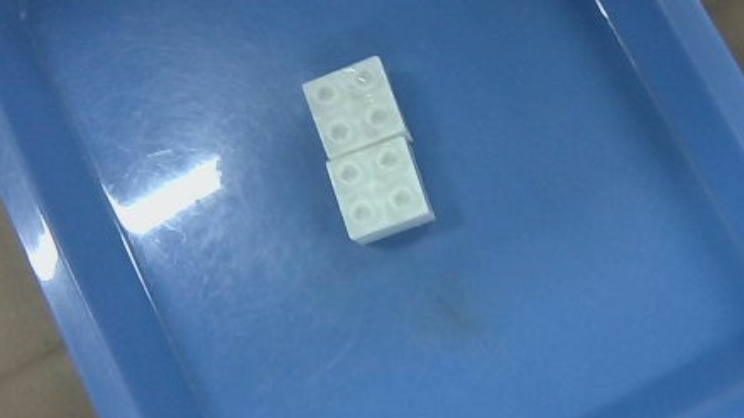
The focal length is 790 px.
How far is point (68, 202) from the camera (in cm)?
31.1
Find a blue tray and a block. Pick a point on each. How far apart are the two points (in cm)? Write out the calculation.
Blue tray: at (629, 320), depth ≈ 30.6 cm
Block: at (381, 197), depth ≈ 30.0 cm
Difference in the image plane ≈ 10.7 cm
Depth difference = 30.6 − 30.0 = 0.6 cm
Distance = √(difference in the image plane² + depth difference²) = √(10.7² + 0.6²) = 10.7 cm
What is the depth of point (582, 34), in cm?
31.9
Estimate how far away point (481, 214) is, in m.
0.315
